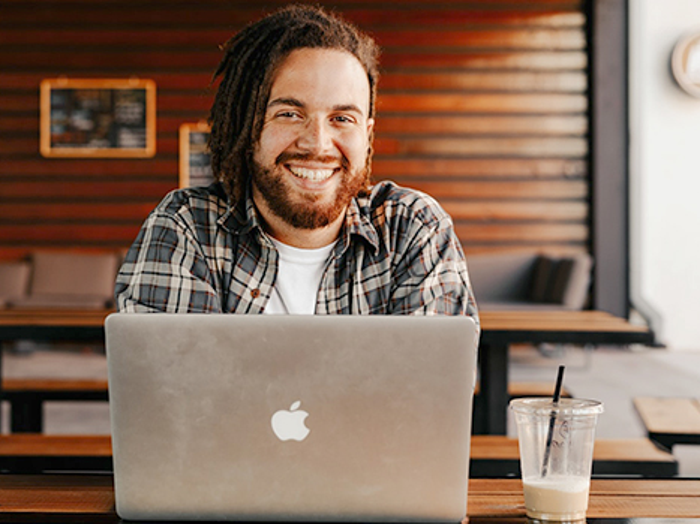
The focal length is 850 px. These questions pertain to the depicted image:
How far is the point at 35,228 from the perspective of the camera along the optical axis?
6.69 metres

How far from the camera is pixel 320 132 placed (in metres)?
1.40

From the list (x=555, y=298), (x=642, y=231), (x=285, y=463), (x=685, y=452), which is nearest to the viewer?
(x=285, y=463)

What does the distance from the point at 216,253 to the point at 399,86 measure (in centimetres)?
555

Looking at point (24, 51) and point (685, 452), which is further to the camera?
point (24, 51)

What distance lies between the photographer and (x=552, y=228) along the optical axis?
6.87 m

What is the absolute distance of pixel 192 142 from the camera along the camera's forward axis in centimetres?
670

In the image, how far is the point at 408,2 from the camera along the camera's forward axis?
6.81 metres

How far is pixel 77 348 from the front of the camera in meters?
6.66

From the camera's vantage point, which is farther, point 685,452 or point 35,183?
point 35,183

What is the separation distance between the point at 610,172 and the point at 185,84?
341 cm

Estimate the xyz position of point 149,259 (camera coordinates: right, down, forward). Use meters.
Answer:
(-0.33, 0.00, 1.39)

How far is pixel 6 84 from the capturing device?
6.63m

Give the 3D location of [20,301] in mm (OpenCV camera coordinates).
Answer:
(-2427, 292, 6182)

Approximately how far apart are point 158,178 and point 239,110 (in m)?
5.40

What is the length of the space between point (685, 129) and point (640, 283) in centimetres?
132

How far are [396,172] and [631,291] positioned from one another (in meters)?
2.21

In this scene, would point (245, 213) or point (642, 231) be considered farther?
point (642, 231)

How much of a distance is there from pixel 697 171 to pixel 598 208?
3.50 feet

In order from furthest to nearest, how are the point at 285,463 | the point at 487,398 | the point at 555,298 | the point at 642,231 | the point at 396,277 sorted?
the point at 642,231
the point at 555,298
the point at 487,398
the point at 396,277
the point at 285,463

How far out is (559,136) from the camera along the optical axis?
6841mm

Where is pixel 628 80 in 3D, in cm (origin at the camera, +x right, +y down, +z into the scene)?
(216, -141, 672)

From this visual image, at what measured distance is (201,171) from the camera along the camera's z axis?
673cm
